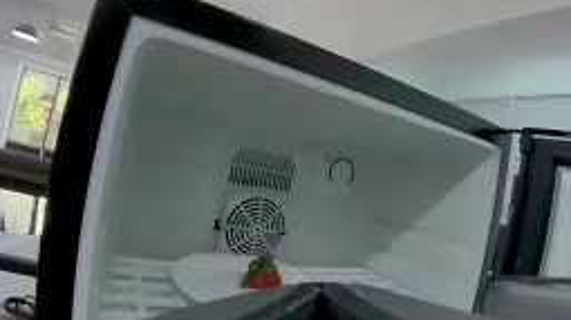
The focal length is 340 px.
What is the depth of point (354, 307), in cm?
9.1
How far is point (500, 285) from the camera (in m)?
0.14
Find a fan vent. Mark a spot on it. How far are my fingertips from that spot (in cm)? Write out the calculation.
Where the fingertips would meet: at (342, 278), depth ≈ 11.0 cm
Fan vent: at (254, 229), depth ≈ 40.5 cm
Forward = object depth − fingertip depth = 40.5 − 11.0 = 29.5 cm
Right of the fingertips ≈ -8.9 cm
Down from the fingertips ≈ 7.8 cm
Distance = √(forward² + right² + down²) = √(29.5² + (-8.9)² + 7.8²) = 31.8 cm
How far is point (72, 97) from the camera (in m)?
0.15
